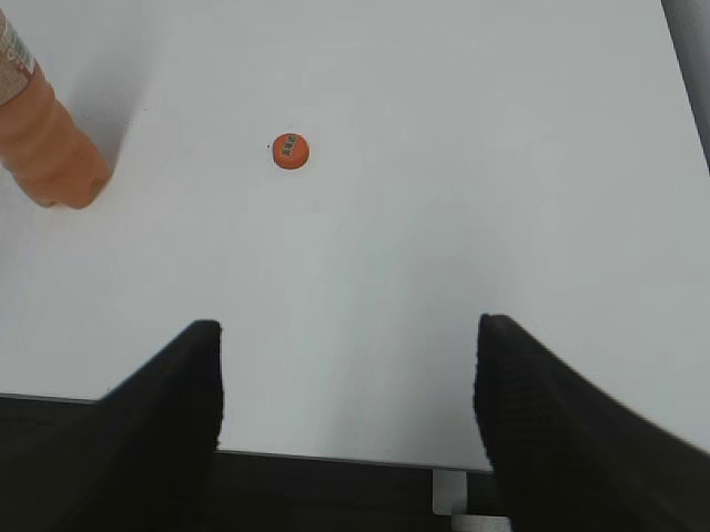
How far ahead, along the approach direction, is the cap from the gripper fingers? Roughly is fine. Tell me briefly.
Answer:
About 33 centimeters.
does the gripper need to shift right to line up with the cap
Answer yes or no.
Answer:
No
